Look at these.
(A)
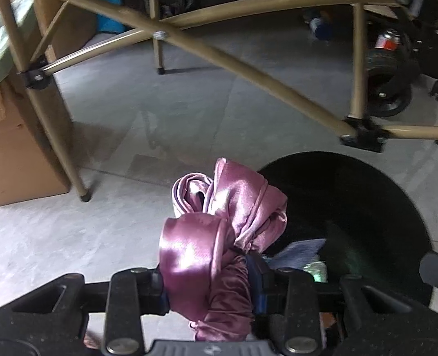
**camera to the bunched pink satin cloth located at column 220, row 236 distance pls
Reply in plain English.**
In camera coordinates, the bunched pink satin cloth located at column 220, row 236 has a depth of 12.4 cm.

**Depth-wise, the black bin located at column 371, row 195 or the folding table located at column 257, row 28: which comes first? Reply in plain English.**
Weighing the black bin located at column 371, row 195 against the folding table located at column 257, row 28 for camera distance, the nearer is the black bin.

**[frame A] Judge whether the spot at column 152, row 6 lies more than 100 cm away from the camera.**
no

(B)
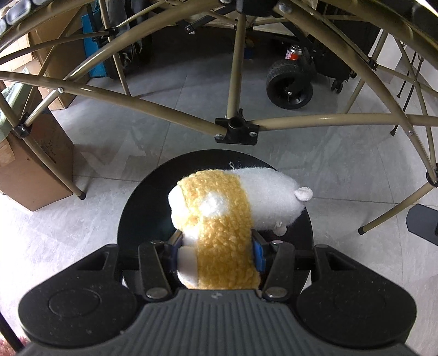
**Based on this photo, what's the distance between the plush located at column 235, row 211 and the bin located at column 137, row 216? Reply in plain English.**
The segment joining the plush located at column 235, row 211 and the bin located at column 137, row 216 has a length of 14.7 cm.

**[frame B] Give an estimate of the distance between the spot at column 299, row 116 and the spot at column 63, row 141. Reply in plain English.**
The real-world distance between the spot at column 299, row 116 and the spot at column 63, row 141 is approximately 68.5 cm.

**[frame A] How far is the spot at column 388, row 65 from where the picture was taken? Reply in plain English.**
Judging by eye, the spot at column 388, row 65 is 63.7 cm from the camera.

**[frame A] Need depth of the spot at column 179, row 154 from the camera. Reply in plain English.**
The spot at column 179, row 154 appears at a camera distance of 65.6 cm.

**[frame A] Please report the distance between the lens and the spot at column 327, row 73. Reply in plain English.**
In camera coordinates, the spot at column 327, row 73 has a depth of 85.5 cm.

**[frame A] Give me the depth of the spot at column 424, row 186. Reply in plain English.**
The camera sees the spot at column 424, row 186 at a depth of 63.5 cm.

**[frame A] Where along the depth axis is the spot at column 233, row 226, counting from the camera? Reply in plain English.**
From where the picture was taken, the spot at column 233, row 226 is about 15.3 cm away.

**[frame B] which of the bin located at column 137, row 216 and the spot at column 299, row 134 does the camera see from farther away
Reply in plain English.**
Comparing how far the bin located at column 137, row 216 and the spot at column 299, row 134 are from the camera, the farther is the spot at column 299, row 134.

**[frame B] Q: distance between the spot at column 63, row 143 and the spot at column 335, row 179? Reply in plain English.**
The actual distance between the spot at column 63, row 143 and the spot at column 335, row 179 is close to 88.7 cm.

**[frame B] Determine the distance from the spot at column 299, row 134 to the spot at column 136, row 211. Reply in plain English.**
The vector from the spot at column 299, row 134 to the spot at column 136, row 211 has a length of 59.3 cm.

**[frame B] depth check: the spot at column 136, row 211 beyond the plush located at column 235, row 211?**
yes

